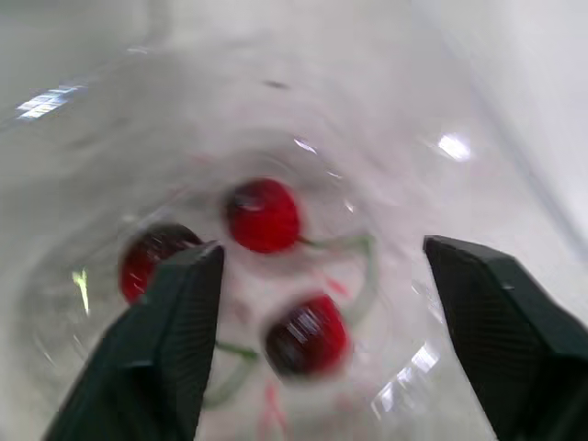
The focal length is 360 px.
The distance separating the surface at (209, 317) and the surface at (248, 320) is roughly 5.4 centimetres.
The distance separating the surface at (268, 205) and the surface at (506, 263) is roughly 8.2 centimetres.
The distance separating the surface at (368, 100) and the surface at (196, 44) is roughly 7.7 centimetres.
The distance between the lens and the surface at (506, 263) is 7.5 centimetres.
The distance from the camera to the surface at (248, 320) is 13.8 centimetres.
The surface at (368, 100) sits 15.7 centimetres from the camera.
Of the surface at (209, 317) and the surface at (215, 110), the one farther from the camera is the surface at (215, 110).
